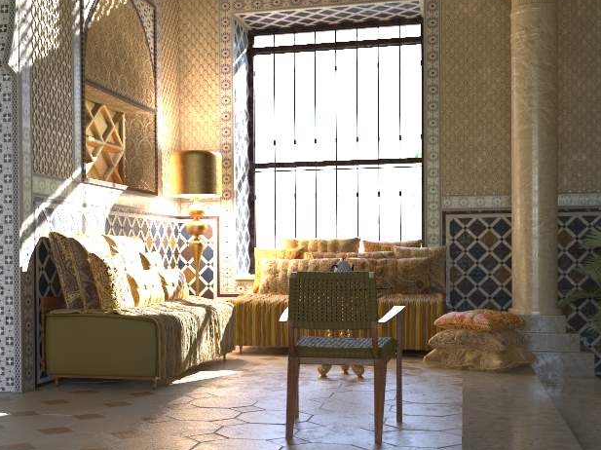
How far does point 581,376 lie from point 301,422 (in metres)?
5.26

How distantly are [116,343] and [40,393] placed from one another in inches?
34.3

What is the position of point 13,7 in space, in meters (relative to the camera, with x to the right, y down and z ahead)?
(-2.77, -2.10, 8.26)

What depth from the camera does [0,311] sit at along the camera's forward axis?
8234 mm

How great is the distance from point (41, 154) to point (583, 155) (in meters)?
7.35

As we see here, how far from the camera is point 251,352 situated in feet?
38.7

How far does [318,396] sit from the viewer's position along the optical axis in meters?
8.01

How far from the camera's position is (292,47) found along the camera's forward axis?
13.9 m

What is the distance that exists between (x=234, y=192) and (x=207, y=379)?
4415mm

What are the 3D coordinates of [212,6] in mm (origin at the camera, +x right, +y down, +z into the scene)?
(-1336, -3305, 13183)

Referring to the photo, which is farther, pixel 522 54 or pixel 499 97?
pixel 499 97

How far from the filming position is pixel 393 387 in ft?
28.3

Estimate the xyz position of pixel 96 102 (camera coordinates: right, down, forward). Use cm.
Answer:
(-257, -154, 1084)

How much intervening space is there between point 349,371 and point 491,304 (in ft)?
10.8

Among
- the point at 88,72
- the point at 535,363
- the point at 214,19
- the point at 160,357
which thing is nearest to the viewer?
the point at 160,357

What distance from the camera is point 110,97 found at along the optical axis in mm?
10789

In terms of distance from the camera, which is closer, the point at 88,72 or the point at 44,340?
the point at 44,340

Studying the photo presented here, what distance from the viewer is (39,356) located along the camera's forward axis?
8.59 metres

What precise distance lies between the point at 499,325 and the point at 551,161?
8.52 feet

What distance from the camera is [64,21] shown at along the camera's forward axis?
9382mm

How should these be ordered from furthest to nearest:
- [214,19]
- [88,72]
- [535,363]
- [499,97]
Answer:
[214,19] > [499,97] > [535,363] > [88,72]

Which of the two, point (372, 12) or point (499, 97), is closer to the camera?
point (499, 97)

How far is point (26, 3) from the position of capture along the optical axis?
28.0 ft
